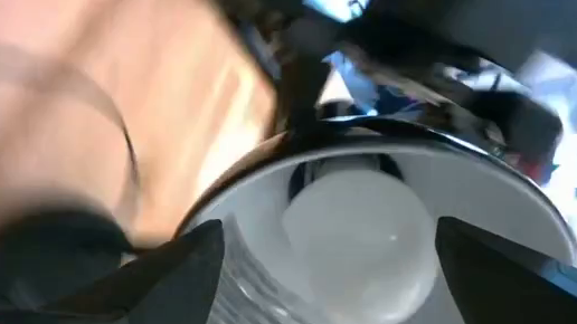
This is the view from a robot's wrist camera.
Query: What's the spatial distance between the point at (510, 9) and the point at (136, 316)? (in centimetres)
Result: 16.0 centimetres
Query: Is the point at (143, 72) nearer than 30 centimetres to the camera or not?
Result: no
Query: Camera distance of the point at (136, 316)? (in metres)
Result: 0.062 metres
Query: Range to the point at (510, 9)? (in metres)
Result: 0.138 metres
